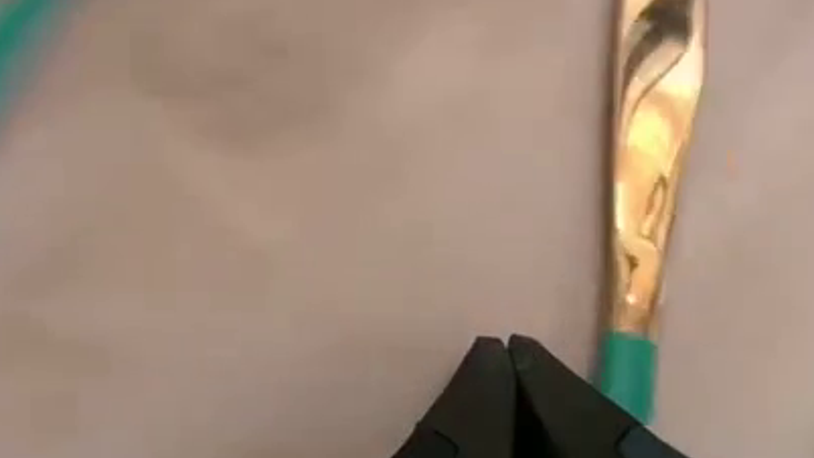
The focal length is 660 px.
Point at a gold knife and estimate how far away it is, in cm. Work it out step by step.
Pixel: (648, 132)
Edge pixels: (609, 154), (686, 157)
Size in pixels = sqrt((686 - 609)^2 + (157 - 154)^2) = 77 px
Real size: about 1.6 cm
Depth = focal length * real size / size in pixels = 660 * 1.6 / 77 = 13.7 cm
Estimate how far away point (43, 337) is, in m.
0.12
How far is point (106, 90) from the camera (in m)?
0.13
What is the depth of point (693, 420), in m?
0.12
